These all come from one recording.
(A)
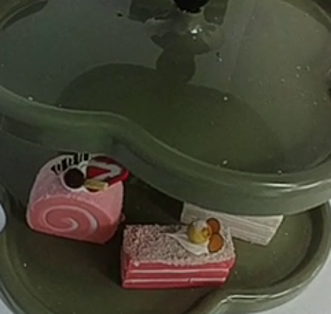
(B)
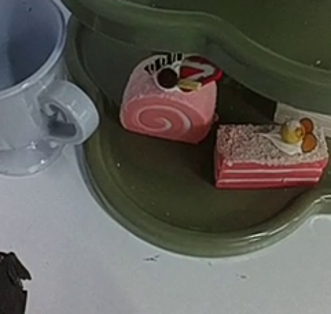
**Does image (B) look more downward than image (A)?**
Yes.

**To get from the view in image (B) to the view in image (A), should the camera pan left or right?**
Right.

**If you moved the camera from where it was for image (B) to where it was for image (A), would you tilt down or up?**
Up.

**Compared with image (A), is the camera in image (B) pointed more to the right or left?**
Left.

